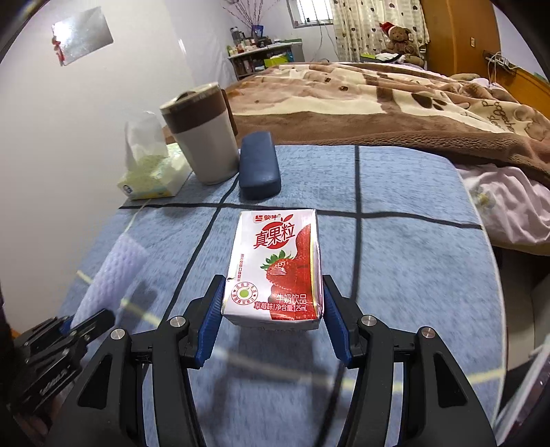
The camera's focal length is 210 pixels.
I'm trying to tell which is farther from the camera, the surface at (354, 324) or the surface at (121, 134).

It's the surface at (121, 134).

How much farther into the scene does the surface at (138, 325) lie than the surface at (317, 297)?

By about 3.4 inches.

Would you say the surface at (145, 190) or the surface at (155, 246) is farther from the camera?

Looks like the surface at (145, 190).

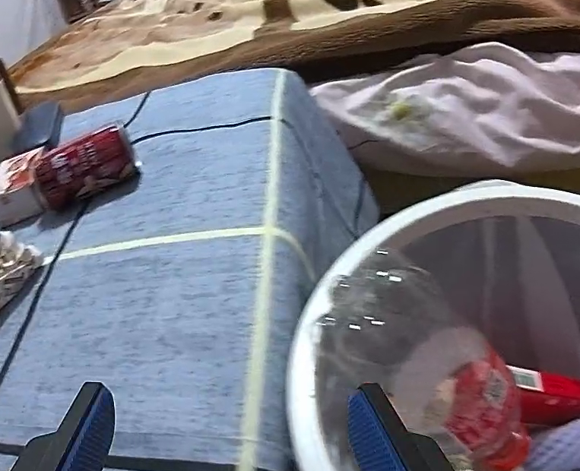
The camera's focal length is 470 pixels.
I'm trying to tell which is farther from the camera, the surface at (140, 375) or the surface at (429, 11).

It's the surface at (429, 11).

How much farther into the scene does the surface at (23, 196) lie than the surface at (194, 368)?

By about 5.4 inches.

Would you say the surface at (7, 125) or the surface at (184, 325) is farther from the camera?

Looks like the surface at (7, 125).

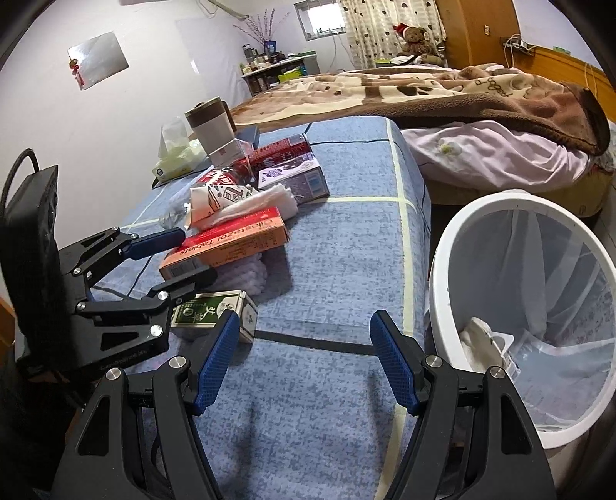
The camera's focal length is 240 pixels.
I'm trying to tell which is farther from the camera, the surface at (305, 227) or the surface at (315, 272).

It's the surface at (305, 227).

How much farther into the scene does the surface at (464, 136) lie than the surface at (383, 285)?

By about 9.5 inches.

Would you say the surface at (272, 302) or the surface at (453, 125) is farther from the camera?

Looks like the surface at (453, 125).

